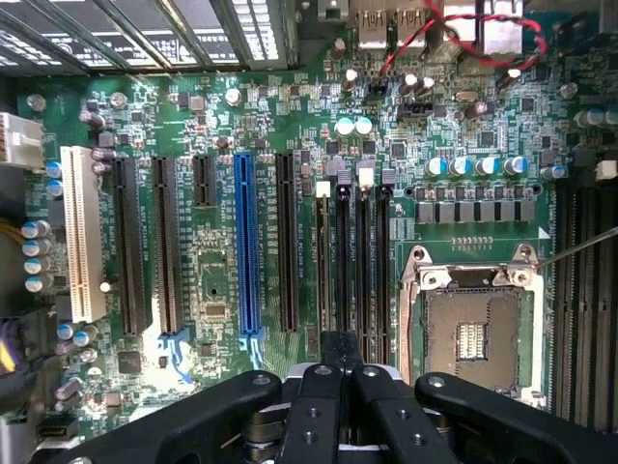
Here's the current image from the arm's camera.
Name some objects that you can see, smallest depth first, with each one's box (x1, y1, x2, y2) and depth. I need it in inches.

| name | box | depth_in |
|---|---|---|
| white plastic connector | [0, 112, 44, 169] | 7.0 |
| white plastic connector | [358, 167, 375, 189] | 7.0 |
| white plastic connector | [596, 160, 618, 181] | 7.0 |
| white PCI slot | [61, 147, 106, 322] | 7.2 |
| white plastic connector | [316, 181, 331, 198] | 7.2 |
| silver capacitor | [79, 109, 105, 129] | 7.3 |
| blue PCIe slot | [234, 152, 261, 335] | 7.5 |
| black PCIe slot | [152, 157, 184, 334] | 7.5 |
| silver capacitor | [24, 255, 52, 276] | 7.5 |
| green motherboard | [18, 47, 607, 437] | 7.5 |
| black PCIe slot | [111, 158, 152, 335] | 7.5 |
| silver capacitor | [22, 239, 52, 257] | 7.5 |
| black RAM slot | [193, 156, 217, 207] | 7.6 |
| black PCIe slot | [355, 188, 373, 362] | 7.6 |
| black PCIe slot | [275, 153, 299, 332] | 7.7 |
| black PCIe slot | [316, 197, 333, 332] | 7.7 |
| black PCIe slot | [376, 186, 392, 364] | 7.7 |
| silver capacitor | [72, 325, 98, 347] | 7.7 |
| black PCIe slot | [336, 186, 351, 332] | 7.8 |
| silver capacitor | [55, 377, 83, 401] | 7.9 |

